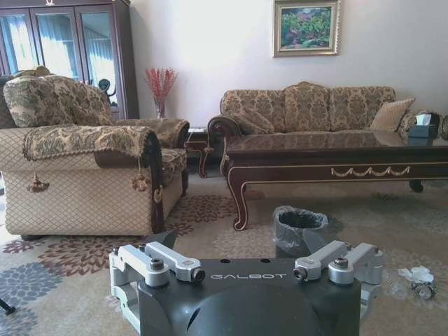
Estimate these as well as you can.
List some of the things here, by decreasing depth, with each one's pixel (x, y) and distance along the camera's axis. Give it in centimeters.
framed painting: [302, 27]; 336.5 cm
patterned sofa: [304, 107]; 327.8 cm
dark wooden cabinet: [87, 41]; 317.6 cm
beige striped pillow: [388, 118]; 293.2 cm
wooden side table: [197, 141]; 290.8 cm
crumpled white tissue: [423, 119]; 187.8 cm
tissue box: [426, 131]; 184.1 cm
dark wooden coffee table: [286, 158]; 159.9 cm
patterned sofa: [94, 174]; 148.6 cm
crumpled clear plastic: [393, 285]; 115.4 cm
crumpled white tissue: [421, 274]; 114.9 cm
black trash can: [290, 241]; 114.8 cm

